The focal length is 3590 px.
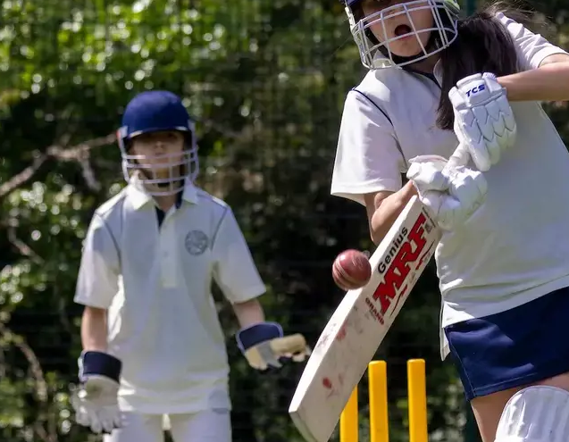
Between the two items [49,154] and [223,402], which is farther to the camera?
[49,154]

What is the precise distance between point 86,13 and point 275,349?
10.6ft

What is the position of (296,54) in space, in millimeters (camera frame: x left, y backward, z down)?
(-43, -13397, -623)

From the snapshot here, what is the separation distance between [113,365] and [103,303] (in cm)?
31

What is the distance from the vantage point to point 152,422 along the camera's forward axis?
1110cm

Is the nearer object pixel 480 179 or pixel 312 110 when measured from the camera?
pixel 480 179

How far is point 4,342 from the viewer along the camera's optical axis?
13413 millimetres

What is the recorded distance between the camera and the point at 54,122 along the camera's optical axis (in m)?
14.1

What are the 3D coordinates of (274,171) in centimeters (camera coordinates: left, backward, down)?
(4, -1343, -18)

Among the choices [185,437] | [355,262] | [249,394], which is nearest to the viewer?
[355,262]

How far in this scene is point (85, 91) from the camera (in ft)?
46.3

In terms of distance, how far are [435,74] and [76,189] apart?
6.71 metres

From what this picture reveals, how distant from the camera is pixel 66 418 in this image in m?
13.7

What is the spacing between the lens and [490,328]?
7.28 meters

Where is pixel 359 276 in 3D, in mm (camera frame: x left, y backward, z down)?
(-145, -6947, 107)

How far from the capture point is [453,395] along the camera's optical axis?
43.2 feet

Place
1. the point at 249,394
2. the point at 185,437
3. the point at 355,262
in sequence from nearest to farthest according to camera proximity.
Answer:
the point at 355,262 → the point at 185,437 → the point at 249,394

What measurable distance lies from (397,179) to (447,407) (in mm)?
5868

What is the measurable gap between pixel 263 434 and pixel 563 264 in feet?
19.7

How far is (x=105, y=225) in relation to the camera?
1128 centimetres

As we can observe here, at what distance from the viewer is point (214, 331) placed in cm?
1124

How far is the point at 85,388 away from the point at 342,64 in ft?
9.87
